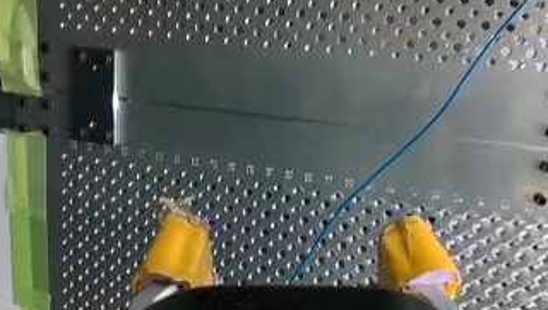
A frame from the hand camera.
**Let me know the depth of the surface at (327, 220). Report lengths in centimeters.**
Roughly 50.5 cm.

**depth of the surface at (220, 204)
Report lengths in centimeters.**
It's about 53.2 cm away.

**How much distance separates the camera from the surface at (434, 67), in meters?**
It's 0.452 m away.

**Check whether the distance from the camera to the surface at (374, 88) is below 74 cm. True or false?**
True.

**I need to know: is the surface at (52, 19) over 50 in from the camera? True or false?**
False.

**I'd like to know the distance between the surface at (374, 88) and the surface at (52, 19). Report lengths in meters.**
Just about 0.338 m.

